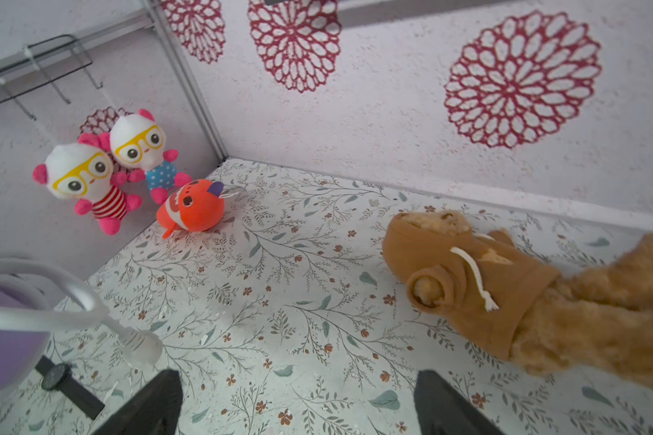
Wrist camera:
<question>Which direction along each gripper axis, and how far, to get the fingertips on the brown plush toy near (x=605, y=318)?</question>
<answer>0.254 metres right / 0.069 metres down / 0.109 metres forward</answer>
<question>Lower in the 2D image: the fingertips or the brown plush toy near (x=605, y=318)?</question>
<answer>the fingertips</answer>
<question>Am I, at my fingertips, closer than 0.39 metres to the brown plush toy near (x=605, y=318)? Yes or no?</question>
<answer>yes</answer>
